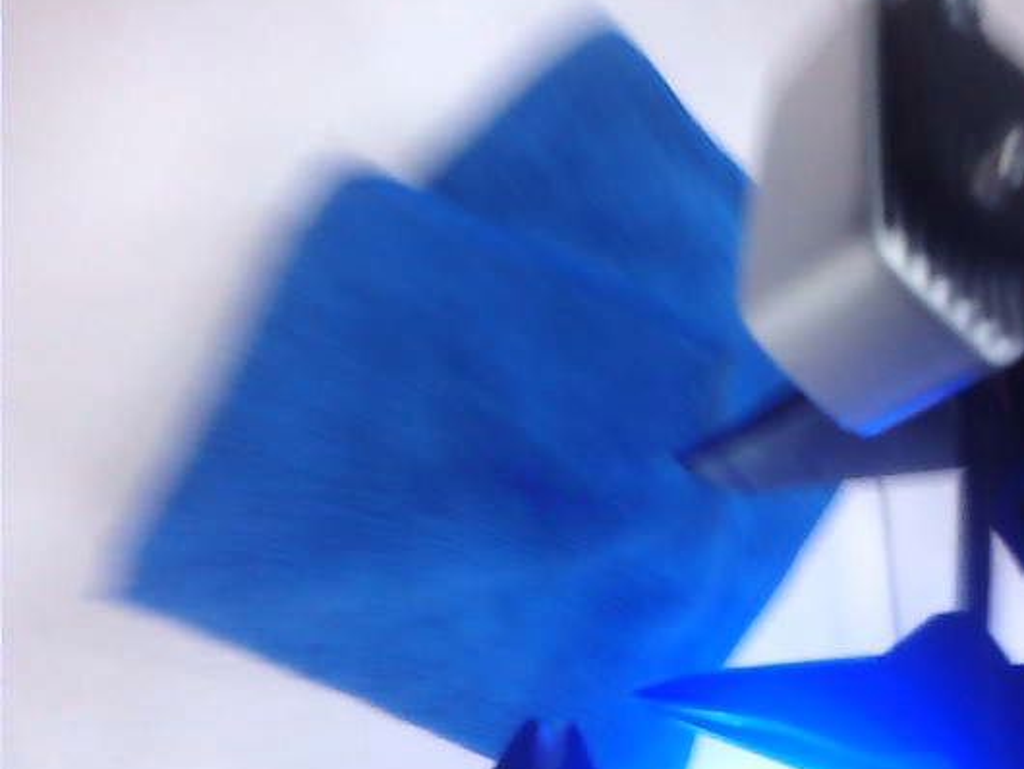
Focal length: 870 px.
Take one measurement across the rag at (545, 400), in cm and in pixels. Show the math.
Actual size ≈ 18.8 cm
Opposite edges: (387, 710), (690, 117)
Size in pixels = √((690 - 387)² + (710 - 117)²) = 666 px
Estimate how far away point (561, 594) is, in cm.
23.7
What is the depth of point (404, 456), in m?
0.216
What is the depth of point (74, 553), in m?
0.194
